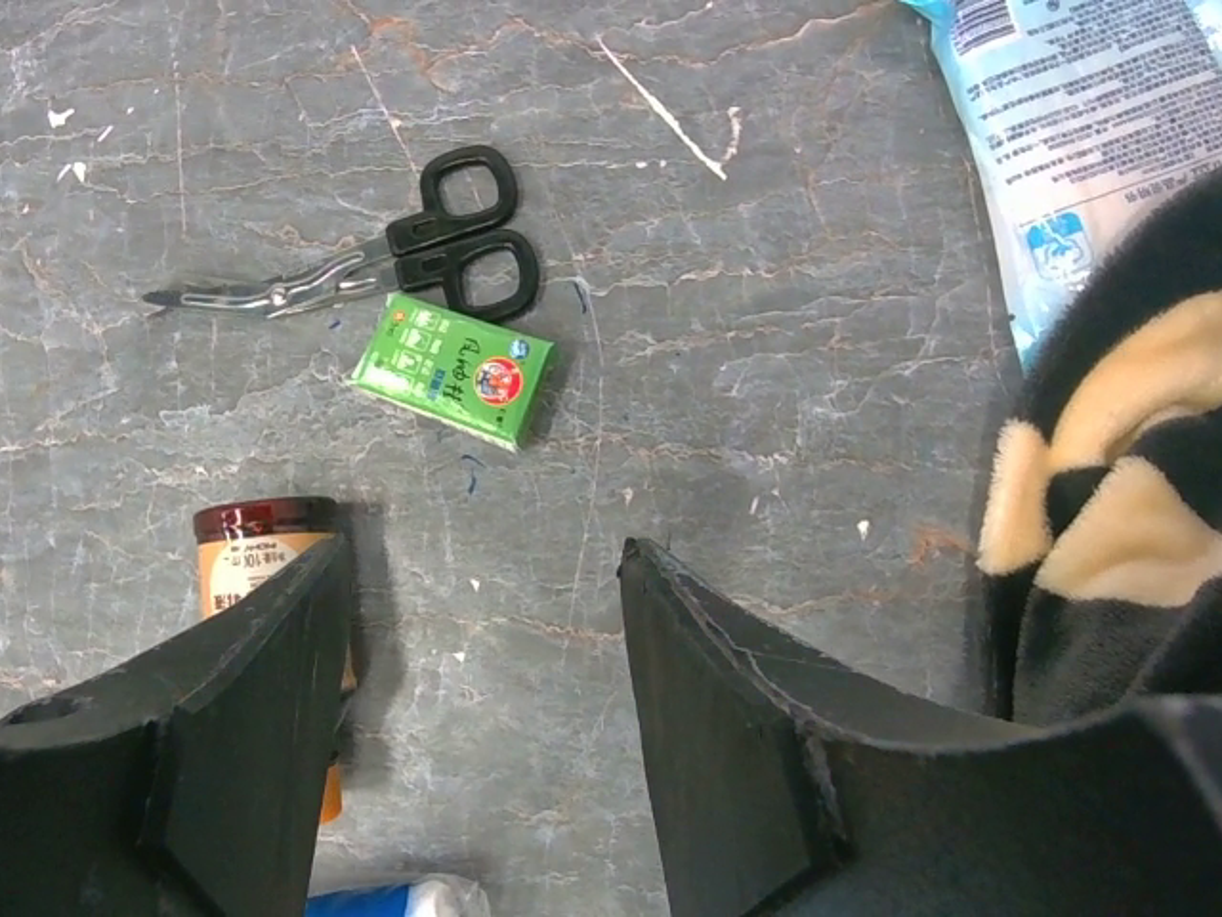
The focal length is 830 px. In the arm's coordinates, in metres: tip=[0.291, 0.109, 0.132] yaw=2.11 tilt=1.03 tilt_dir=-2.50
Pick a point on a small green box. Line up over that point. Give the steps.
Small green box: at (447, 363)
Spot straight below the gripper: (555, 561)
Error right in the picture: about -0.031 m
Error up in the picture: about 0.062 m
Picture right, in the arm's axes = (cos(yaw), sin(yaw)) = (cos(2.11), sin(2.11)) = (-0.513, 0.858)
Picture up, in the arm's axes = (-sin(yaw), cos(yaw)) = (-0.858, -0.513)
Move = error right * picture right + error up * picture up = -0.031 * (-0.513, 0.858) + 0.062 * (-0.858, -0.513) = (-0.037, -0.058) m
Goal = tip + move = (0.291, 0.109) + (-0.037, -0.058) = (0.254, 0.051) m
Length of the move = sqrt((-0.037)^2 + (-0.058)^2) = 0.069 m
Lined up before the move (within 0.02 m)? 0.069 >= 0.02, so no
